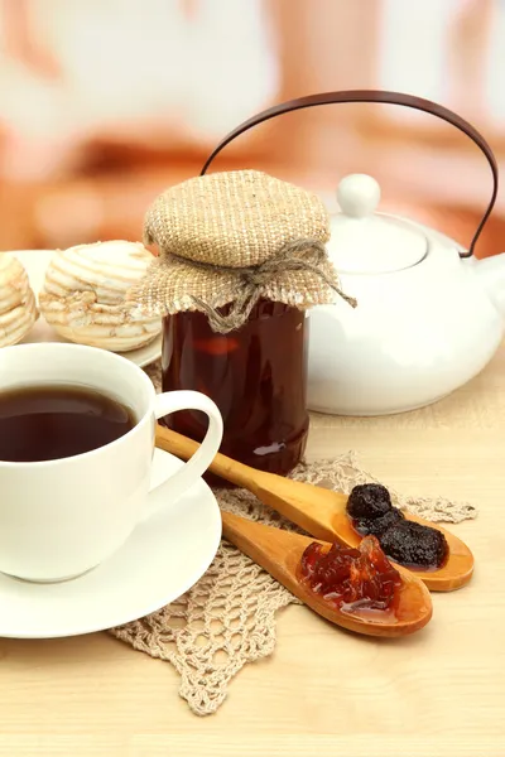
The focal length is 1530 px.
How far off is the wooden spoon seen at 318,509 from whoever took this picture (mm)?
Roughly 806mm.
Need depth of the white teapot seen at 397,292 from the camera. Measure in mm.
Roughly 901mm.
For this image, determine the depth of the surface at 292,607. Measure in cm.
Roughly 76.2cm.
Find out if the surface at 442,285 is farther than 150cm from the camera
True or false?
False.
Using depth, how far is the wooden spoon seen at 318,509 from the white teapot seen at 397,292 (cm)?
Roughly 16.0cm.
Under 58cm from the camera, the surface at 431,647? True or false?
False.
